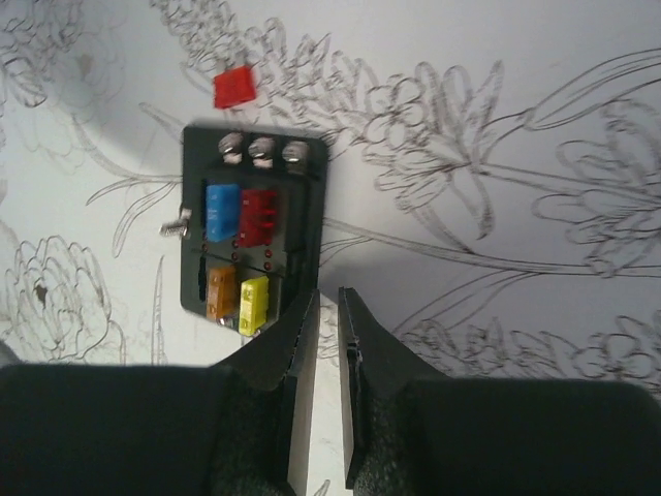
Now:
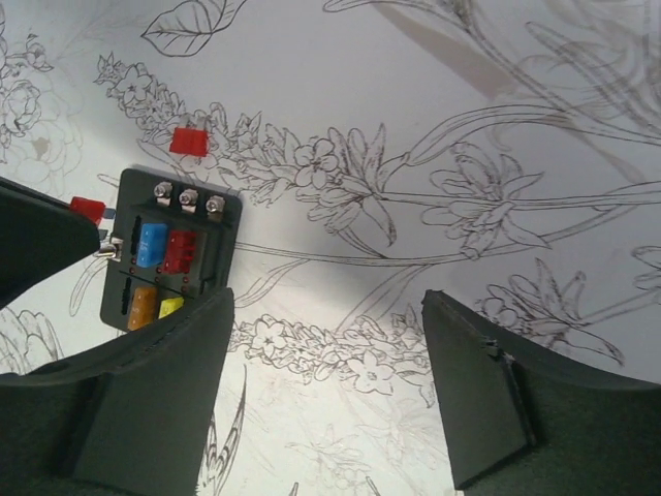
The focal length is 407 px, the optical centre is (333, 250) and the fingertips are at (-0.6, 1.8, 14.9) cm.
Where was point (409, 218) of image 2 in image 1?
[516, 205]
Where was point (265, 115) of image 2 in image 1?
[335, 39]
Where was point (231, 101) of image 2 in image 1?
[293, 18]
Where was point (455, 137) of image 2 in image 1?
[614, 92]
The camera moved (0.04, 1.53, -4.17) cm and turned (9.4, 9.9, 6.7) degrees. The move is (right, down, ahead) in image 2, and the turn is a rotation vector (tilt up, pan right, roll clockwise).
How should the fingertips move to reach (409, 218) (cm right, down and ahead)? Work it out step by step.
Match in image 1: (516, 205)
Lens distortion: small
Corrected for the turn = (516, 205) rotated by (-9.4, -9.9, -6.7) degrees = (434, 257)
Disparity in y = 257 − 218 = 39 px
Pixels from centre = 257 − 250 = 7 px
Depth = (focal length × move down − pixels from centre × move ahead) / disparity = (407 × 1.53 − 7 × (-4.17)) / 39 = (622.71 − (-29.19)) / 39 = 651.9 / 39 = 16.7 cm
Right of the camera = (x − centre x) × depth / focal length = (409 − 333) × 16.7 / 407 = 3.1 cm
Down from the camera = (y − centre y) × depth / focal length = (218 − 250) × 16.7 / 407 = -1.3 cm
From the fingertips = (right, down, depth) − fingertips = (3.1, -1.3, 16.7) − (-0.6, 1.8, 14.9) = (3.7, -3.1, 1.8) cm
Between the fingers? no
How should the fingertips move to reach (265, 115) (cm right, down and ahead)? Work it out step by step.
Match in image 1: (335, 39)
Lens distortion: small
Corrected for the turn = (335, 39) rotated by (-9.4, -9.9, -6.7) degrees = (246, 120)
Disparity in x = 246 − 265 = -19 px
Pixels from centre = 246 − 333 = -87 px
Depth = (focal length × move right − pixels from centre × move ahead) / disparity = (407 × 0.04 − (-87) × (-4.17)) / (-19) = (16.28 − 362.79) / (-19) = -346.51 / (-19) = 18.2 cm
Right of the camera = (x − centre x) × depth / focal length = (265 − 333) × 18.2 / 407 = -3.0 cm
Down from the camera = (y − centre y) × depth / focal length = (115 − 250) × 18.2 / 407 = -6.0 cm
From the fingertips = (right, down, depth) − fingertips = (-3.0, -6.0, 18.2) − (-0.6, 1.8, 14.9) = (-2.4, -7.8, 3.3) cm
Between the fingers? no
